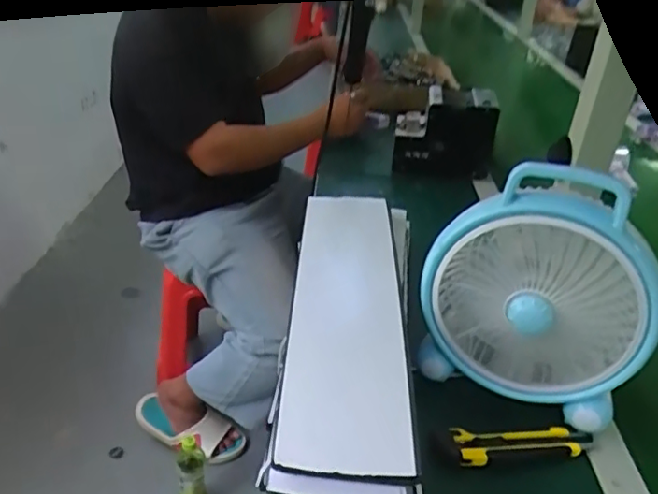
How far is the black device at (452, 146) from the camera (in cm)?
112.8
